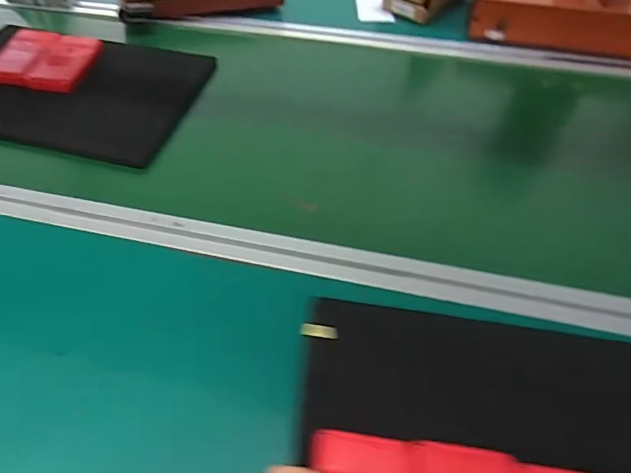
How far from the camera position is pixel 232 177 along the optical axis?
1011 mm

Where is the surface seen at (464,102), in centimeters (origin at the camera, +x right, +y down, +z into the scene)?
(24.8, -23.1, 92.3)

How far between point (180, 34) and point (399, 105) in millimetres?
410

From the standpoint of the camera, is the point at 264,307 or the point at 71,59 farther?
the point at 71,59

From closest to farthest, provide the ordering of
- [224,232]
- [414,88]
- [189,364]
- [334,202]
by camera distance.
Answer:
[189,364]
[224,232]
[414,88]
[334,202]

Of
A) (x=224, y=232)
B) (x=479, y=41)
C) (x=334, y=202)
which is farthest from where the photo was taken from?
(x=334, y=202)

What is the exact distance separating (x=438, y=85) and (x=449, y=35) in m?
0.08

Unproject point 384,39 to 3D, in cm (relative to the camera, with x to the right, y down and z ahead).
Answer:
(10.4, -31.1, 82.9)

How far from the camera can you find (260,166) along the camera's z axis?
102.0 centimetres

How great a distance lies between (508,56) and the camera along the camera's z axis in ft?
2.69

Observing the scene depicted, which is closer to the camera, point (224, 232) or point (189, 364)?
point (189, 364)

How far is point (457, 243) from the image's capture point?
43.37 inches

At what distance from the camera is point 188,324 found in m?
0.42

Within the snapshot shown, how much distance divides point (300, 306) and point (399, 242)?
0.72 m

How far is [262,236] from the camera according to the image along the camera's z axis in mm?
490

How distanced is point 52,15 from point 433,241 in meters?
0.84

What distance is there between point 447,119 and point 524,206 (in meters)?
0.23

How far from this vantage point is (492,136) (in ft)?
3.14

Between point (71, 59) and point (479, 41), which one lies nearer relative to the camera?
point (71, 59)

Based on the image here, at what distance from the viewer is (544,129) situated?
0.91 m

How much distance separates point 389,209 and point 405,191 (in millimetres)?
51

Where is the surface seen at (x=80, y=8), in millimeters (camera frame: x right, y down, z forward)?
(-386, -375, 792)

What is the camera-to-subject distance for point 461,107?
933mm
